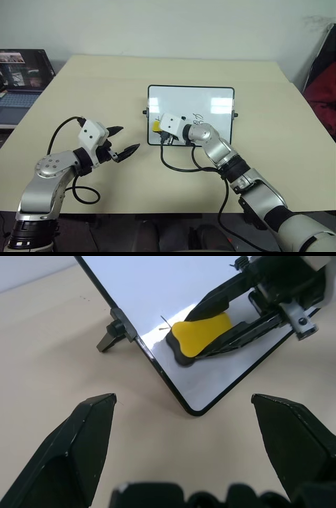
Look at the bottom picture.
(1) By how much does the camera's distance to the small yellow block eraser at (202, 334) exceed its distance to point (304, 473), in inches? Just the number.
Solution: 4.4
(2) Please tell me the depth of point (291, 420) as seen from the camera. I need it in inches. Just the number.
Solution: 2.9
(3) Estimate depth: point (161, 413). I need it in inches. Just the number.
Solution: 7.8
(4) For this image, determine the depth of point (215, 326). I need it in inches. Just the number.
Solution: 7.4
(5) Find the distance between point (74, 440) and the camera. I need it in inches. Just the number.
Solution: 2.4
(6) Give me the depth of point (252, 385). I need it in inches. Just the number.
Solution: 8.3
(7) Guess how far point (263, 323) is from the lens. I need it in inches. Just the number.
Solution: 6.7
(8) If you measured straight from point (161, 413) to the small yellow block eraser at (202, 334) with a ruler, what would you get, in inches? Just the number.
Solution: 3.2
